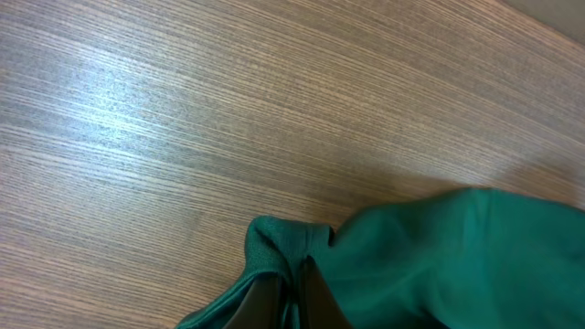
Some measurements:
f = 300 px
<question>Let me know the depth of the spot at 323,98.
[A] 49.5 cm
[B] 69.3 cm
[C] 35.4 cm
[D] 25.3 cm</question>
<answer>D</answer>
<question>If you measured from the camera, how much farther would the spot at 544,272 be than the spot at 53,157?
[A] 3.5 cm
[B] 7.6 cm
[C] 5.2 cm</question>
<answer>B</answer>
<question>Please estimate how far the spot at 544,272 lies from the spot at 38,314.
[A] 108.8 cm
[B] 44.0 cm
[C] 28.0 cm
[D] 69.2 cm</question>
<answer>B</answer>
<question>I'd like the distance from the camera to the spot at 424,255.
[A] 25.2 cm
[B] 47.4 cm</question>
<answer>A</answer>
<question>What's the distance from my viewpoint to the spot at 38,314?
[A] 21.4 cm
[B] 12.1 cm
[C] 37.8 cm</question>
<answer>A</answer>
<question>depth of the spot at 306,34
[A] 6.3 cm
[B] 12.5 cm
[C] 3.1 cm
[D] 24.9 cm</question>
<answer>D</answer>
